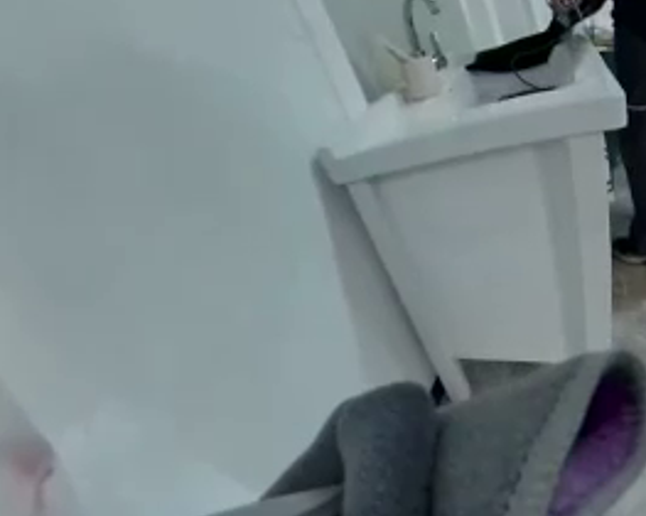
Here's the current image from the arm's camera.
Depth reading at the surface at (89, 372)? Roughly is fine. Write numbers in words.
Thirty-nine centimetres.
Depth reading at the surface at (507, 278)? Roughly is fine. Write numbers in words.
Sixty-eight centimetres.
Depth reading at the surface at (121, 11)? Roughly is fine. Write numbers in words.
Forty-four centimetres.
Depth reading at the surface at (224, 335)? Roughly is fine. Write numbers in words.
Fifty-three centimetres.
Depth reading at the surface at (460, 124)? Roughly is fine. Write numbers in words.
Fifty-three centimetres.
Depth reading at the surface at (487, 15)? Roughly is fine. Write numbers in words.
One hundred seventy-six centimetres.
